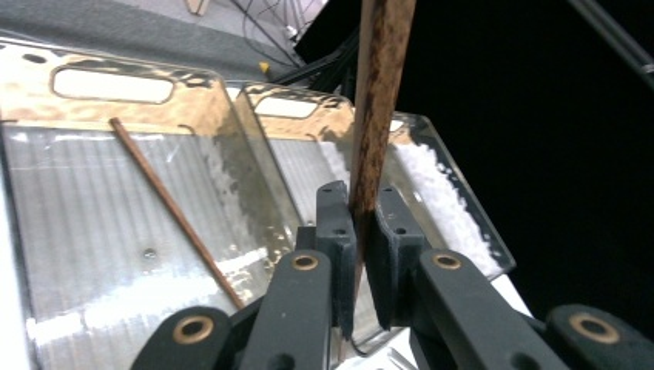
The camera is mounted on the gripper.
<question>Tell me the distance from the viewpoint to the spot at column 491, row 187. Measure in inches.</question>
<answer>47.9 inches.</answer>
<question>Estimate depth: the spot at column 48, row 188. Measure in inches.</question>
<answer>9.4 inches.</answer>
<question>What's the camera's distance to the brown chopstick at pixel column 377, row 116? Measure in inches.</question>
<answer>2.8 inches.</answer>
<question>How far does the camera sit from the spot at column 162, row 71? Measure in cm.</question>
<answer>27.7 centimetres.</answer>
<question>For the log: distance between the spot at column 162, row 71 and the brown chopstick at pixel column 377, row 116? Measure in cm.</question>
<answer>26.5 centimetres.</answer>
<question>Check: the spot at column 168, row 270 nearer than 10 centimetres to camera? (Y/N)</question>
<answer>N.</answer>
